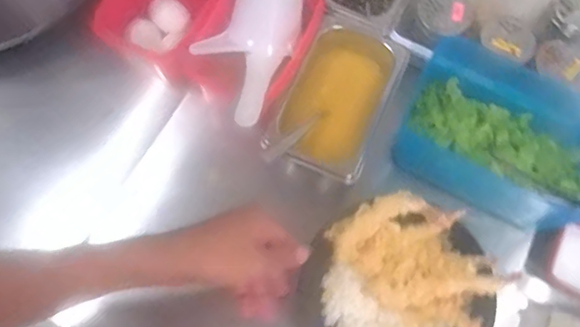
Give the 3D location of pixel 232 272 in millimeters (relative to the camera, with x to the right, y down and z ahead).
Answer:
(-45, 86, 417)

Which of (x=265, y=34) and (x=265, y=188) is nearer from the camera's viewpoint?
(x=265, y=34)

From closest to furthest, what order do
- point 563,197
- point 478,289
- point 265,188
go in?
point 478,289 < point 563,197 < point 265,188

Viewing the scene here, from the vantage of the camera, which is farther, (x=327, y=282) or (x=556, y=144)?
(x=556, y=144)

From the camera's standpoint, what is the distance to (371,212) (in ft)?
1.645

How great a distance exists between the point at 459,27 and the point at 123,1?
0.379 metres

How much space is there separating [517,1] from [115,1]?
439 mm

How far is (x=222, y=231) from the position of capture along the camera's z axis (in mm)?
418

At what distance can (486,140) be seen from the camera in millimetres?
559

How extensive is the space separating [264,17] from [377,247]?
10.53 inches

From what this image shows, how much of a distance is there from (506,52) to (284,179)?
0.293m

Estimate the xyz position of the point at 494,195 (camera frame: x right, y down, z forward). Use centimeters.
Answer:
(22.2, 3.4, 55.9)

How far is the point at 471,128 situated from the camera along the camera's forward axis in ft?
1.833

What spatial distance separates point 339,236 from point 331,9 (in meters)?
0.262

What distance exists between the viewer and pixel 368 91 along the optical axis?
0.615 metres

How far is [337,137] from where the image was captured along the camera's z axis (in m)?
0.604

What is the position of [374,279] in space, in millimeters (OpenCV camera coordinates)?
(82, 112, 501)

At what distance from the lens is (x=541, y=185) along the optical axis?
0.540m

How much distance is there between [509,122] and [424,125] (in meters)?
0.106

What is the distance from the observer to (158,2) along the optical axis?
1.993ft

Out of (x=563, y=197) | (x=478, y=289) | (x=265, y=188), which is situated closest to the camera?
(x=478, y=289)

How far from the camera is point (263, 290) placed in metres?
0.478

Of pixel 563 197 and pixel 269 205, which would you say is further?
pixel 269 205
